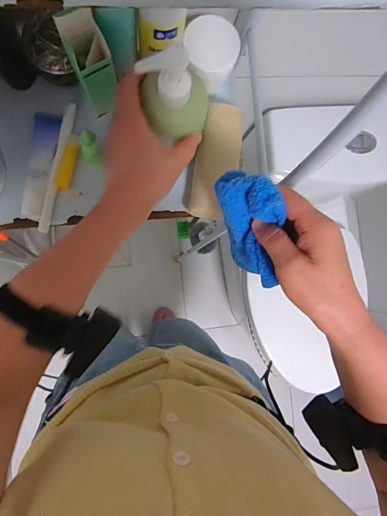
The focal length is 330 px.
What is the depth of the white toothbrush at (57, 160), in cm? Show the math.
Opposite edges: (72, 103), (41, 232)
Physical size across the view ≈ 17.3 cm
Apparent size = √((72 − 41)² + (232 − 103)²) = 133 px
Distance from the camera = focal length × physical size ÷ apparent size = 330 × 17.3 ÷ 133 = 42.9 cm
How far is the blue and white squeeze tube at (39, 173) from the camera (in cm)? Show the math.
Opposite edges: (48, 113), (30, 219)
Physical size across the view ≈ 14.0 cm
Apparent size = √((48 − 30)² + (219 − 113)²) = 108 px
Distance from the camera = focal length × physical size ÷ apparent size = 330 × 14.0 ÷ 108 = 42.8 cm
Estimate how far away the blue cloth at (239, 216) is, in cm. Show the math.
Opposite edges: (238, 170), (269, 288)
Physical size across the view ≈ 11.0 cm
Apparent size = √((269 − 238)² + (288 − 170)²) = 122 px
Distance from the camera = focal length × physical size ÷ apparent size = 330 × 11.0 ÷ 122 = 29.8 cm
